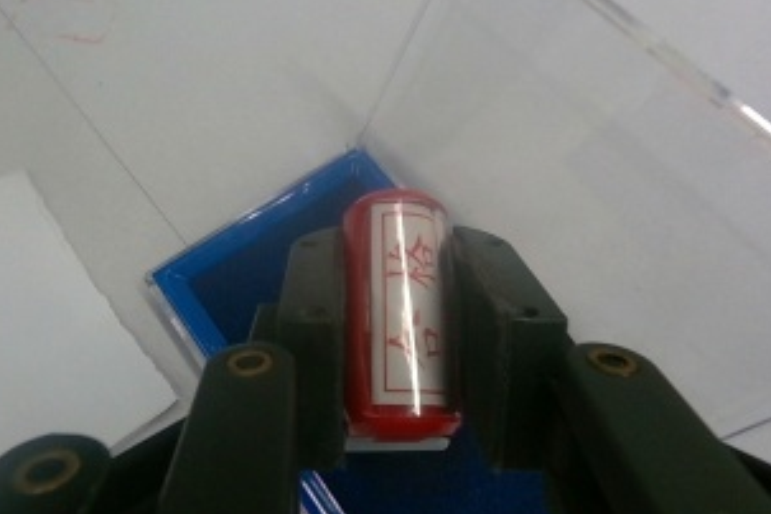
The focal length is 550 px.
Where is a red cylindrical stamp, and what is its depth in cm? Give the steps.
Pixel: (398, 357)
Endpoints: (391, 192), (404, 441)
Size in pixels = √((404 − 391)² + (441 − 192)²) = 249 px
True size ≈ 4.2 cm
Distance from the camera = focal length × true size ÷ size in pixels = 550 × 4.2 ÷ 249 = 9.3 cm
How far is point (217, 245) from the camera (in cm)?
17.5
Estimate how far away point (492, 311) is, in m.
0.08
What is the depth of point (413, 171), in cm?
20.7
